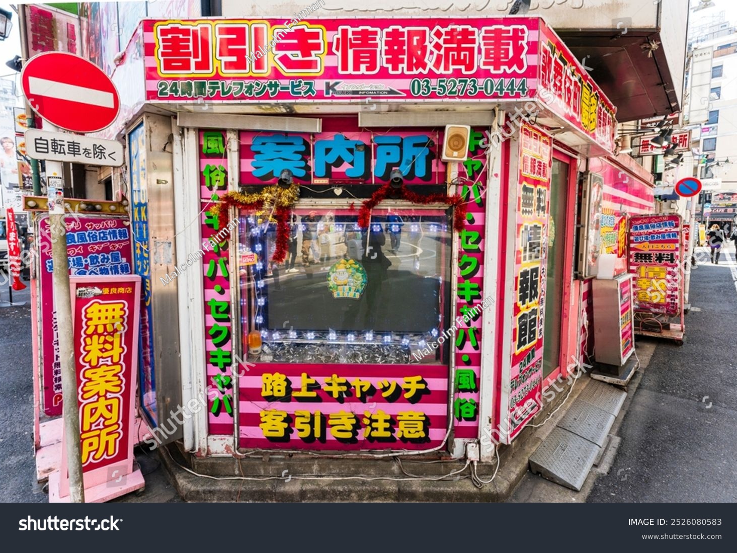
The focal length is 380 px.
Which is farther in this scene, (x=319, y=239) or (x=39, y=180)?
(x=39, y=180)

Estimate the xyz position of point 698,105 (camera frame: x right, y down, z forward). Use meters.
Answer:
(18.76, -9.70, 21.74)

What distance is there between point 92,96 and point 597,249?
7.66 meters

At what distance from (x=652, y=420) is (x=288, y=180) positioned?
237 inches

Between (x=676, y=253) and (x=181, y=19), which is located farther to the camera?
(x=676, y=253)

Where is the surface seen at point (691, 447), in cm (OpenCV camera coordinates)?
(410, 217, 484)

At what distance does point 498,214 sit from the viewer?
3.93 metres

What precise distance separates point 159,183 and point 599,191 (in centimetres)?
703

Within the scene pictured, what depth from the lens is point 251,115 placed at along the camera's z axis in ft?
12.6

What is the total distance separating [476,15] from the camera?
355 cm

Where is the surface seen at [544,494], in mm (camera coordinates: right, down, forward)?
(1852, 2296, 4025)

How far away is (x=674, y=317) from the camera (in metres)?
8.82

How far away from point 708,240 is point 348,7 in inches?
1592

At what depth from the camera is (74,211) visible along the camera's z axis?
168 inches

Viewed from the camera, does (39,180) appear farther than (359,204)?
Yes

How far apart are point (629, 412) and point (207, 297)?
6203 millimetres

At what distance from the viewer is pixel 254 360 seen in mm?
4227

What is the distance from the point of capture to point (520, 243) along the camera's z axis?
4.14 meters

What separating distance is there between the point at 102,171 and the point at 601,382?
982 cm

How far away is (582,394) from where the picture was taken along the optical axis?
20.2 ft

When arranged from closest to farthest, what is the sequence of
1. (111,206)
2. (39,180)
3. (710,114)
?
(111,206) → (39,180) → (710,114)

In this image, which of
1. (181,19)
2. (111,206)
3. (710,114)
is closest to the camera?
(181,19)

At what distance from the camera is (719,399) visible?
6.11 meters
